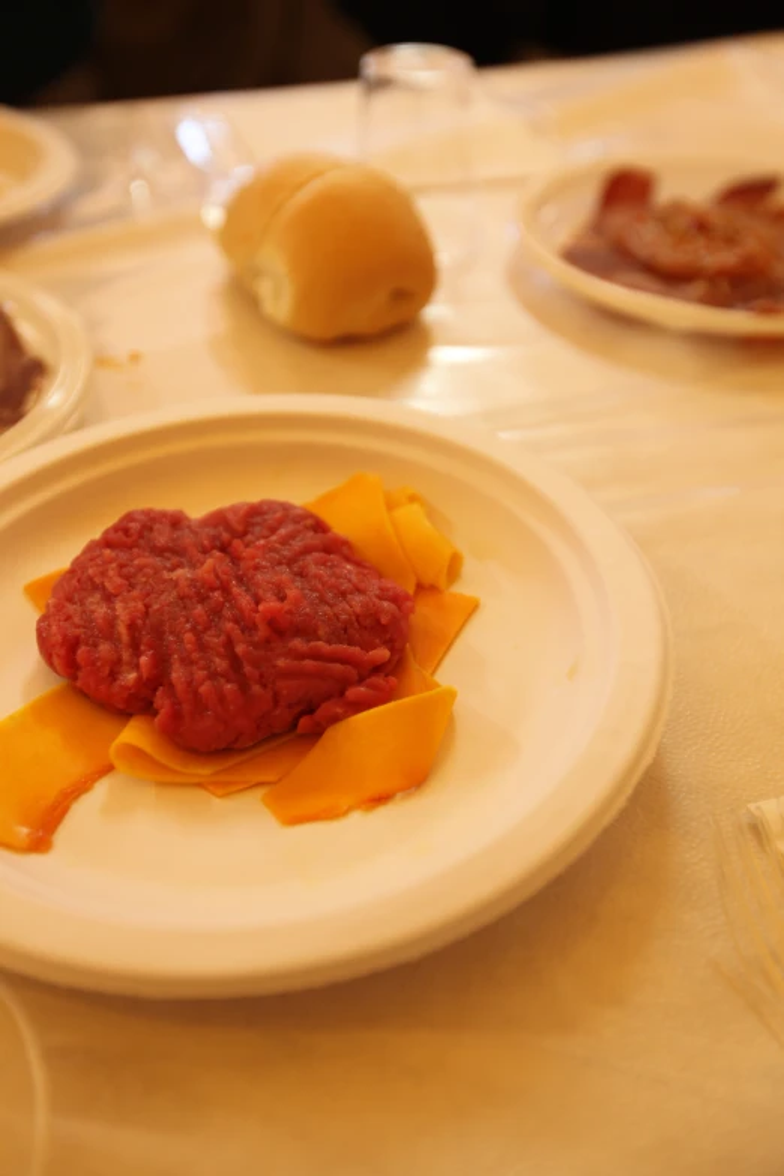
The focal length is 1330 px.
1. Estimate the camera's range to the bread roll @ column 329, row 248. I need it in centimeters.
50.0 cm
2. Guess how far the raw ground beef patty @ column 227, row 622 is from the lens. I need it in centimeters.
36.9 cm
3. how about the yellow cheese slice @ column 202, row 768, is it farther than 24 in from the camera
nope
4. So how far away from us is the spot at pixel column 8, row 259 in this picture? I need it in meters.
0.587 m
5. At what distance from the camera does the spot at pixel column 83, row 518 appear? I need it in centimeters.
42.8 cm
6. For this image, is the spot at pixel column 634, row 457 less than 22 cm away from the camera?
nope
